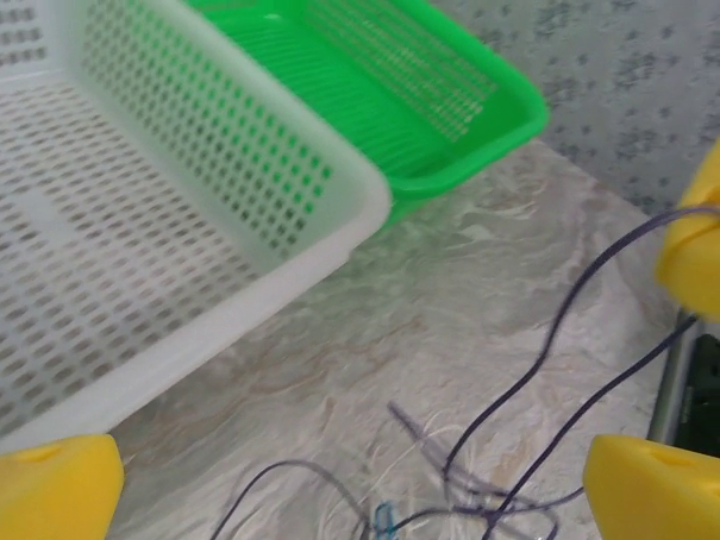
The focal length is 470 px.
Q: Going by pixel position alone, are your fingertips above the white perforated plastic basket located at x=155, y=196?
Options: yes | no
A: no
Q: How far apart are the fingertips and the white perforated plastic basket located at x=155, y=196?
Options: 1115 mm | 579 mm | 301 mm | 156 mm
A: 301 mm
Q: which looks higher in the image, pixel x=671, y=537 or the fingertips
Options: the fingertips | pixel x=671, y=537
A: the fingertips
